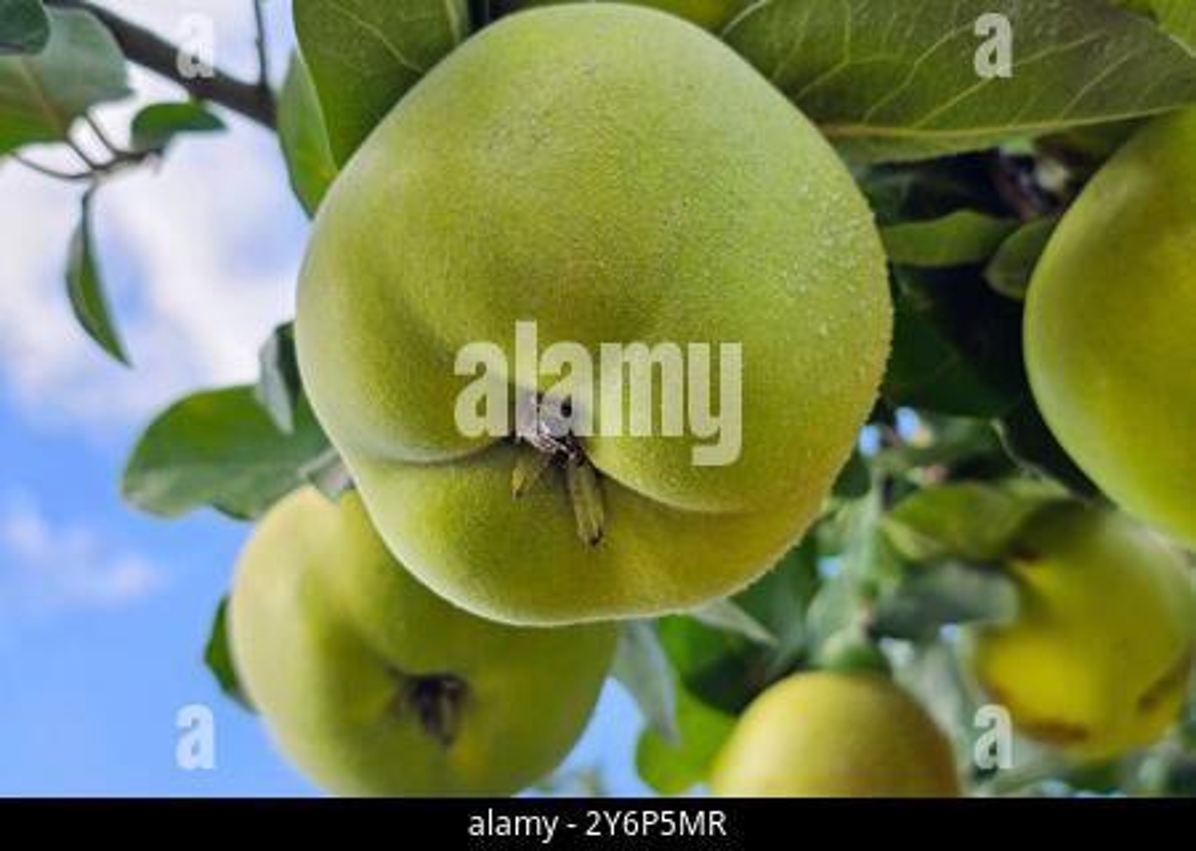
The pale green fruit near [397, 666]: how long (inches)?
3.0
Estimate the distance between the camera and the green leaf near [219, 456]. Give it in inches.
25.4
